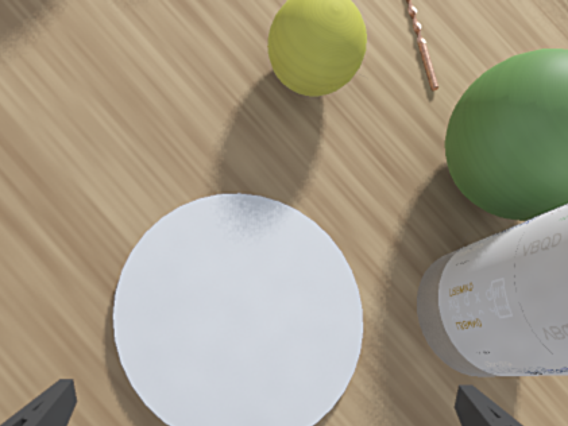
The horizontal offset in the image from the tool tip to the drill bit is 3.0 in to the right.
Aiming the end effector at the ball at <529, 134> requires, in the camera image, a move up.
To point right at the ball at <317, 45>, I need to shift 0.7 in to the right and 3.4 in up.
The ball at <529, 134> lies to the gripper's right.
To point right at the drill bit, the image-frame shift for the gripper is up.
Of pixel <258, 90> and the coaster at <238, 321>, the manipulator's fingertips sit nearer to the coaster.
